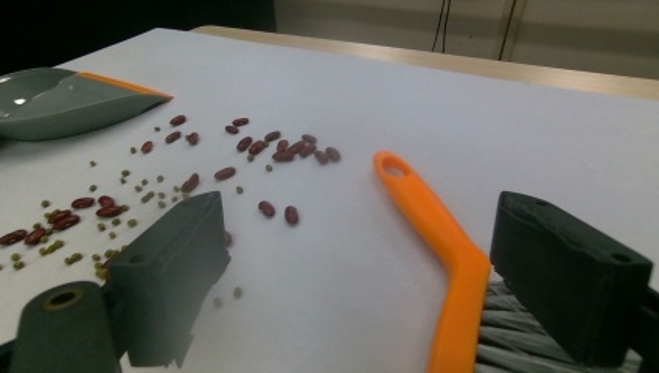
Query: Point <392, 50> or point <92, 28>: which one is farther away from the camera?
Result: point <92, 28>
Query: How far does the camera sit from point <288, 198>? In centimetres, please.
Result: 23.2 centimeters
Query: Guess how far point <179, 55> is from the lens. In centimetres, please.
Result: 47.7 centimeters
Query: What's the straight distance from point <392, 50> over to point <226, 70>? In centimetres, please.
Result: 23.1 centimeters
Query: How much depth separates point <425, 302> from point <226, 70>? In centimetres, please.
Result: 25.0 centimeters
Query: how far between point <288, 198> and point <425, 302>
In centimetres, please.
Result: 11.1 centimeters
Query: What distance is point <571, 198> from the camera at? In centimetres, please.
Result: 21.2 centimeters
